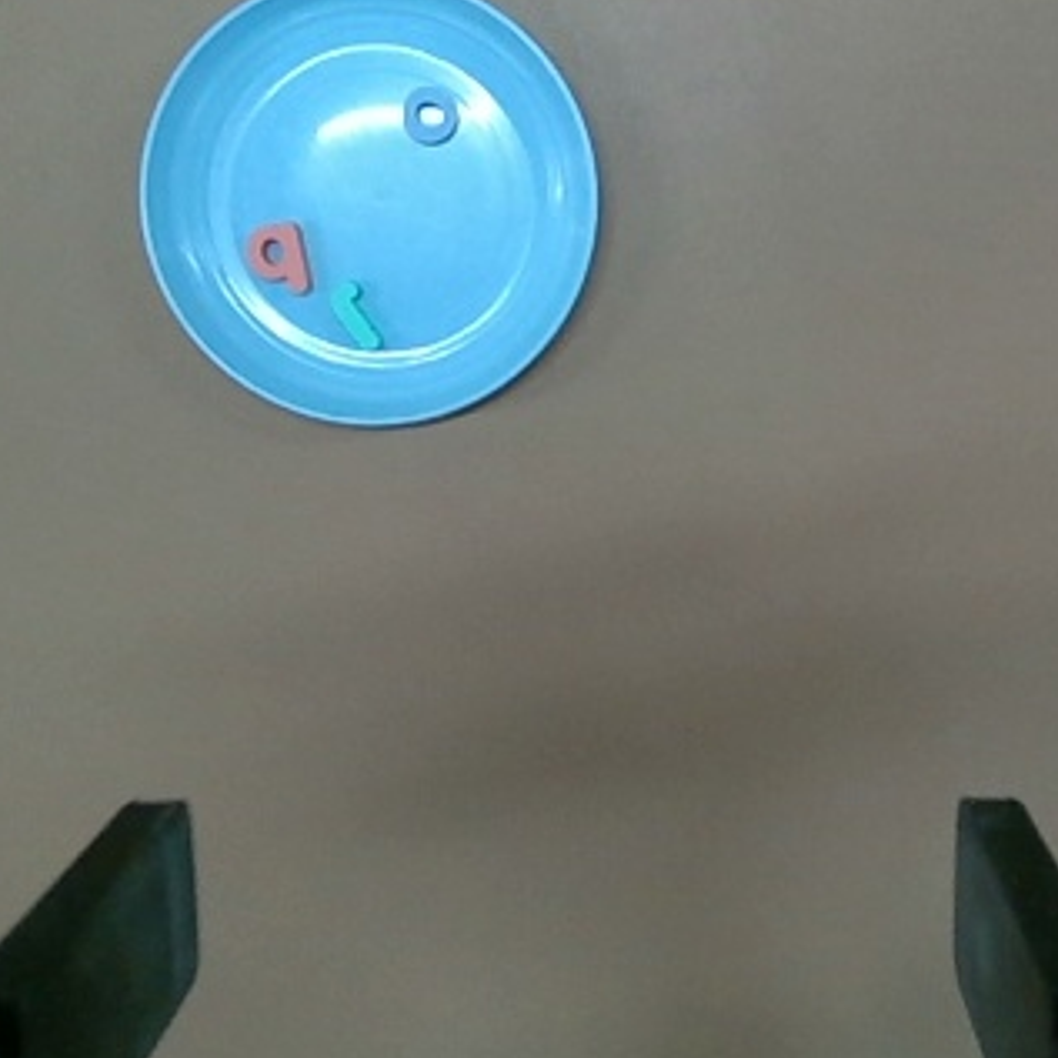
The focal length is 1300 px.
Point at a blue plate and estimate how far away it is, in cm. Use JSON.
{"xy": [365, 175], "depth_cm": 57.9}
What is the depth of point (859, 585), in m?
0.612
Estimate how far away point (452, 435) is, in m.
0.596
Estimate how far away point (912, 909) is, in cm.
62.8
